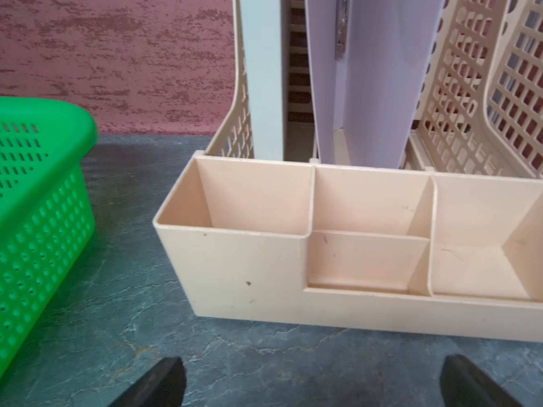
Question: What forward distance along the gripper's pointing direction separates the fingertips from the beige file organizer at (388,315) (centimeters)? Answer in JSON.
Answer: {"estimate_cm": 7.7}

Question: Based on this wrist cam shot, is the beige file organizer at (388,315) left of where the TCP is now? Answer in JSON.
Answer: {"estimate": false}

